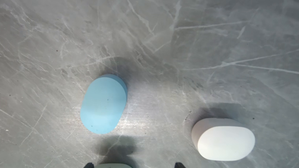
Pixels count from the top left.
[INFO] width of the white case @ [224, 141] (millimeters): 44
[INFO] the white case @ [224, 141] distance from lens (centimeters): 14
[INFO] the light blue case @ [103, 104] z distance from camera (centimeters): 13
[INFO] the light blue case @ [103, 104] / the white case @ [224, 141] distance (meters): 0.13
